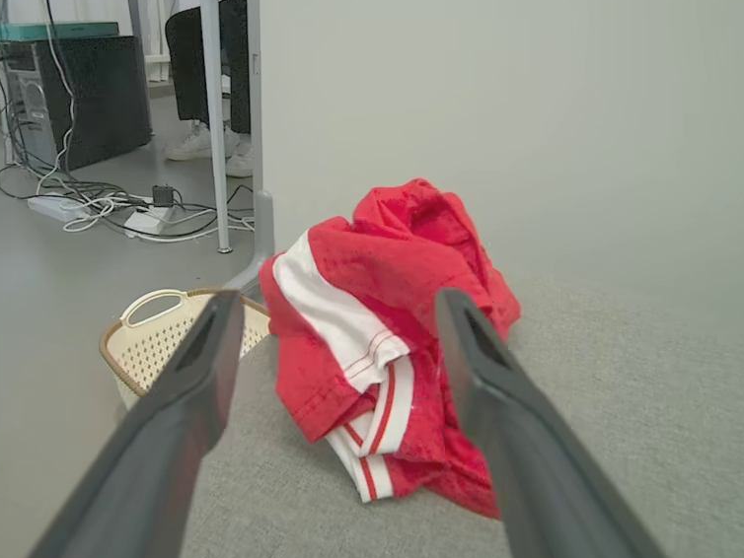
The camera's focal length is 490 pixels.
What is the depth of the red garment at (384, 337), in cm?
26.7
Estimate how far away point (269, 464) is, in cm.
26.9
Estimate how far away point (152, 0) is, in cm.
288.9
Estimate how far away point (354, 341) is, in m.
0.252
